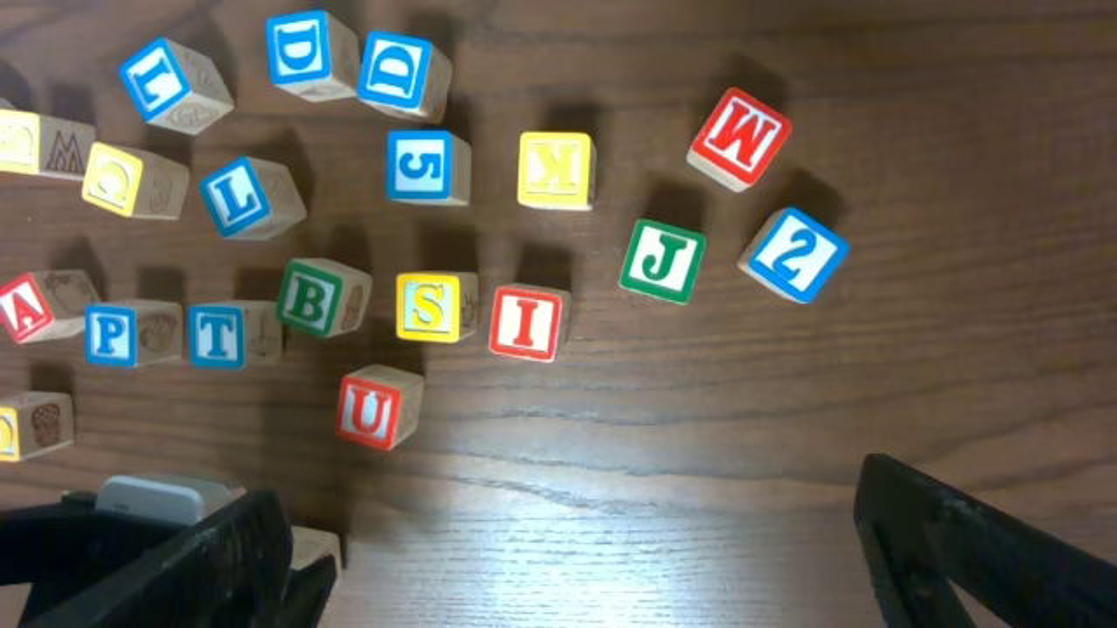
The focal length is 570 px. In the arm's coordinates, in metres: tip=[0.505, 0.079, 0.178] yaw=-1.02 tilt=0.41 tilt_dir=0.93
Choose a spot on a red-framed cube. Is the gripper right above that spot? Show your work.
Red-framed cube: pixel (746, 129)
Where the gripper would land: (615, 365)
Error right in the picture ≈ 0.053 m
Error up in the picture ≈ 0.101 m
Picture right, in the arm's axes = (cos(yaw), sin(yaw)) = (cos(-1.02), sin(-1.02)) = (0.523, -0.852)
Picture up, in the arm's axes = (-sin(yaw), cos(yaw)) = (0.852, 0.523)
Move = error right × picture right + error up × picture up = 0.053 × (0.523, -0.852) + 0.101 × (0.852, 0.523) = (0.114, 0.008) m
Target = tip + move = (0.505, 0.079) + (0.114, 0.008) = (0.619, 0.087) m
Distance to move = √(0.114² + 0.008²) = 0.114 m
Lined up (within 0.02 m)? 0.114 ≥ 0.02, so no
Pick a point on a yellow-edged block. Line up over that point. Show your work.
Yellow-edged block: pixel (555, 154)
Where the gripper would land: (615, 365)
Error right in the picture ≈ -0.025 m
Error up in the picture ≈ 0.094 m
Picture right, in the arm's axes = (cos(yaw), sin(yaw)) = (cos(-1.02), sin(-1.02)) = (0.523, -0.852)
Picture up, in the arm's axes = (-sin(yaw), cos(yaw)) = (0.852, 0.523)
Move = error right × picture right + error up × picture up = -0.025 × (0.523, -0.852) + 0.094 × (0.852, 0.523) = (0.067, 0.070) m
Target = tip + move = (0.505, 0.079) + (0.067, 0.070) = (0.572, 0.149) m
Distance to move = √(0.067² + 0.070²) = 0.097 m
Lined up already (within 0.02 m)? 0.097 ≥ 0.02, so no
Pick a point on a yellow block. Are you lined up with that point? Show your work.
Yellow block: pixel (110, 185)
Where the gripper would land: (615, 365)
Error right in the picture ≈ -0.248 m
Error up in the picture ≈ 0.085 m
Picture right, in the arm's axes = (cos(yaw), sin(yaw)) = (cos(-1.02), sin(-1.02)) = (0.523, -0.852)
Picture up, in the arm's axes = (-sin(yaw), cos(yaw)) = (0.852, 0.523)
Move = error right × picture right + error up × picture up = -0.248 × (0.523, -0.852) + 0.085 × (0.852, 0.523) = (-0.057, 0.256) m
Target = tip + move = (0.505, 0.079) + (-0.057, 0.256) = (0.448, 0.335) m
Distance to move = √((-0.057)² + 0.256²) = 0.262 m
Lined up (within 0.02 m)? 0.262 ≥ 0.02, so no
